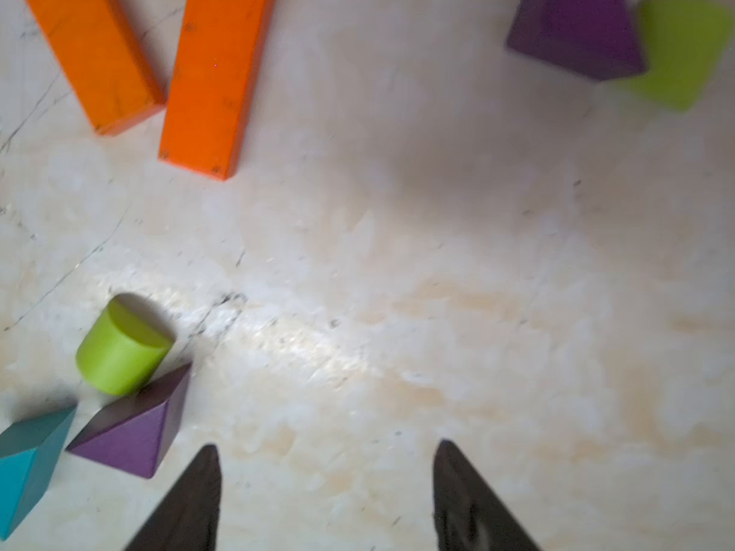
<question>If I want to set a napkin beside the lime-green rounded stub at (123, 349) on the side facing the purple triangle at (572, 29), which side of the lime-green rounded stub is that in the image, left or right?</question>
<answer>right</answer>
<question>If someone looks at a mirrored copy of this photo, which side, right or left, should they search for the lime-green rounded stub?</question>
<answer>right</answer>
